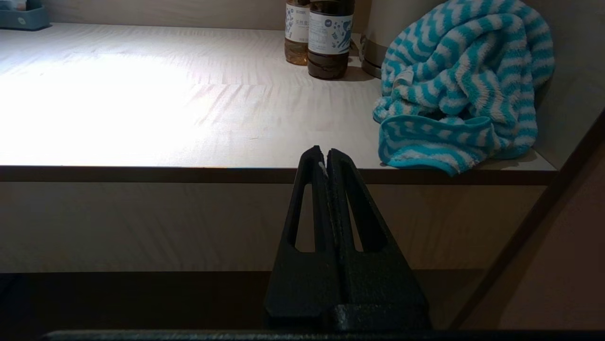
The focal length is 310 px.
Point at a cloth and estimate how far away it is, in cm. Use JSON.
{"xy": [469, 63], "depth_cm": 30.4}
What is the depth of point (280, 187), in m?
0.31
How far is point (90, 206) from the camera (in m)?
0.31
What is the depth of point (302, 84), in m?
0.45
